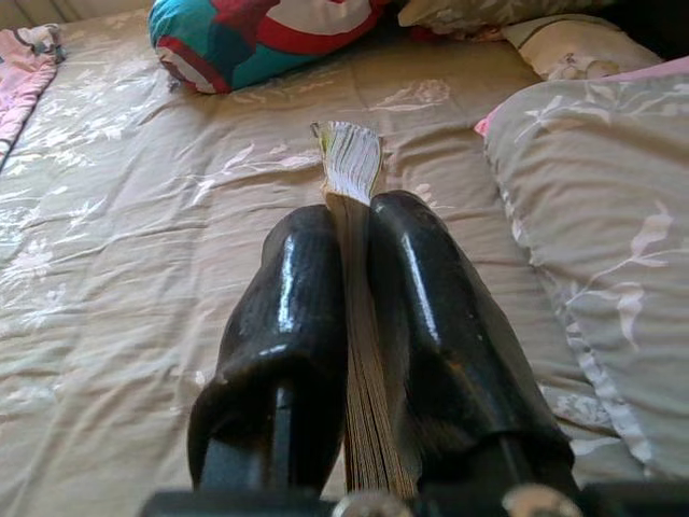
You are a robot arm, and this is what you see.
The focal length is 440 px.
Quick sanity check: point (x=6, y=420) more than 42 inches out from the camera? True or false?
false
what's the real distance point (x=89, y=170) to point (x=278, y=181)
Straight line: 34.6 centimeters.
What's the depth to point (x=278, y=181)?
It's 63.8 centimeters away.
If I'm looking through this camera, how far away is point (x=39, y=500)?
It's roughly 38.5 centimeters from the lens.
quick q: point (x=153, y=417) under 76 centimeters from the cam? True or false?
true
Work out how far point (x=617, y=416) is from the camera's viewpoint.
Approximately 32.7 centimeters.
